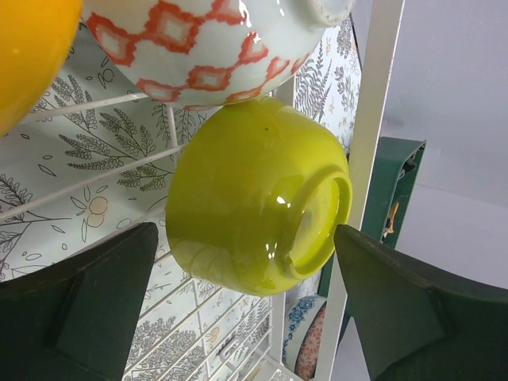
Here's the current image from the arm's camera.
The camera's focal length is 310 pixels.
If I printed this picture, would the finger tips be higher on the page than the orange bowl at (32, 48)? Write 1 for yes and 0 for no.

0.

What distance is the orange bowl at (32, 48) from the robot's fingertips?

11.2 cm in a straight line.

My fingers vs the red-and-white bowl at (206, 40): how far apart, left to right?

Estimate: 1.1 cm to the left.

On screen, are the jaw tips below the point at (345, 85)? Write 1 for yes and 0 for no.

1.

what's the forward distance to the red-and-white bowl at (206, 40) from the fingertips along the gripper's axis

About 0.9 cm along the axis.

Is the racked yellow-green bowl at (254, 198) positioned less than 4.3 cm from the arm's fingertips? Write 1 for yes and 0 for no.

1

